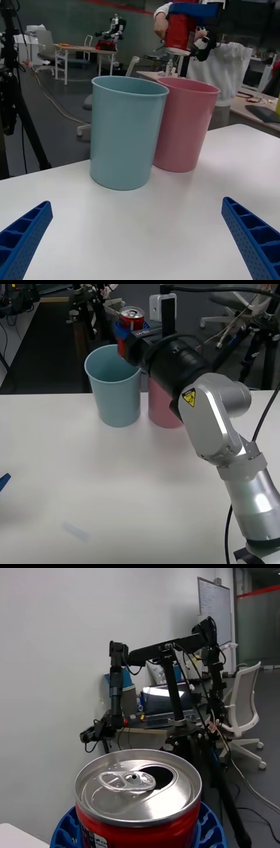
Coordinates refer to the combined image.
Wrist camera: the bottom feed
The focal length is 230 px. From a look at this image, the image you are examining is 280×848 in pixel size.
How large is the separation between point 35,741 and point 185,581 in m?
2.994

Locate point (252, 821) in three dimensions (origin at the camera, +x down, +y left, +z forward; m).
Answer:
(0.794, -0.787, 1.536)

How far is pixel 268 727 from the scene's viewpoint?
9.475 ft

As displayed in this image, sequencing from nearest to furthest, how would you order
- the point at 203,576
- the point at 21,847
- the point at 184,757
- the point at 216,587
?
1. the point at 21,847
2. the point at 184,757
3. the point at 216,587
4. the point at 203,576

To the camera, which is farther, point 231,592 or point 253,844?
point 231,592

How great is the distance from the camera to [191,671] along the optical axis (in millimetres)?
2672

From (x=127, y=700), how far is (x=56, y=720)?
579mm

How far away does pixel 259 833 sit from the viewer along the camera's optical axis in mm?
1428

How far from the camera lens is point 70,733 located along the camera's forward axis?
1.559 metres

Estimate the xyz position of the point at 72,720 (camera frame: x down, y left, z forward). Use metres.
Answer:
(0.092, 0.465, 1.576)

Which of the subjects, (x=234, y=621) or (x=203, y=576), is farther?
(x=234, y=621)

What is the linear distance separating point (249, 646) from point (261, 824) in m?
5.728

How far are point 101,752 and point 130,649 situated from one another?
0.977 meters

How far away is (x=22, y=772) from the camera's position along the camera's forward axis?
125.8 cm

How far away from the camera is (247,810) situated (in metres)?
1.638

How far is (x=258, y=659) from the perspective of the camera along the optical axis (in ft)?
20.354

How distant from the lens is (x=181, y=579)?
3125 millimetres
